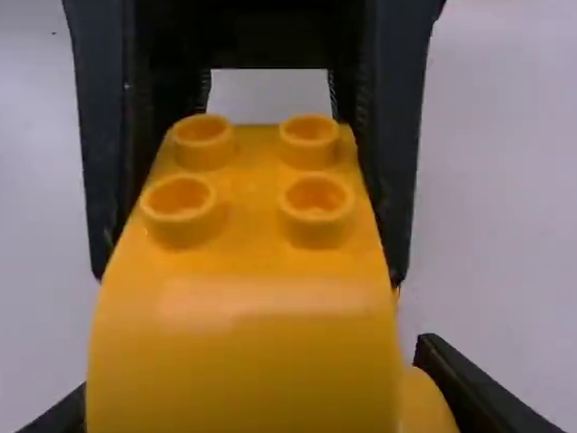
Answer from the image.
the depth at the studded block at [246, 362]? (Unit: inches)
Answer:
1.8 in, roughly.
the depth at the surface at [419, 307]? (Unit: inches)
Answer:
4.9 in, roughly.
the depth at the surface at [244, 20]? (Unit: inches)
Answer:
4.2 in, roughly.
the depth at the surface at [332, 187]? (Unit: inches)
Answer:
2.2 in, roughly.
